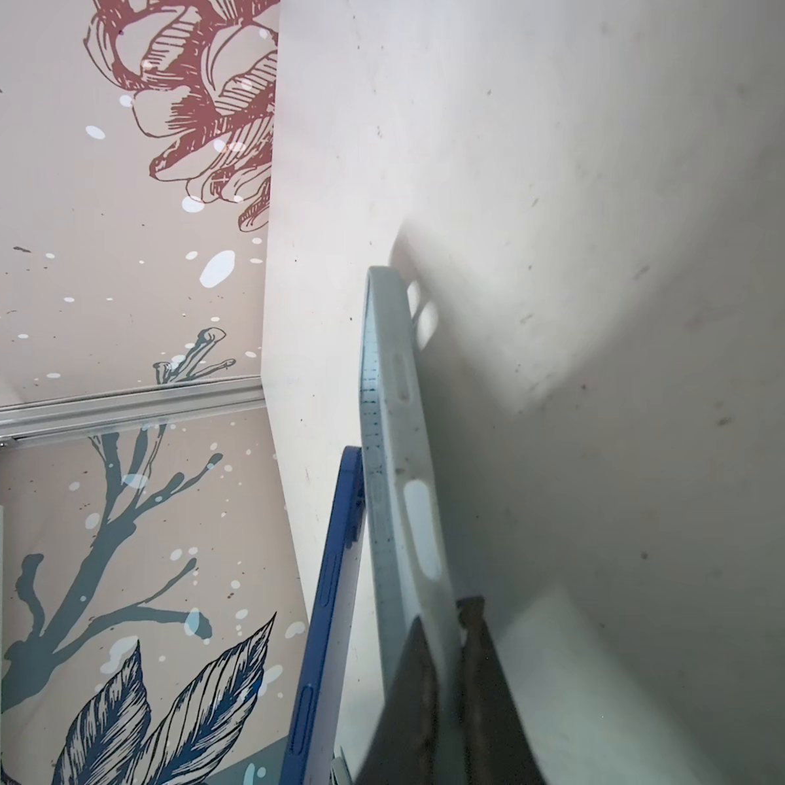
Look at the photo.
Measured from the fingertips, the phone at (332,577) is 8.9 cm away.
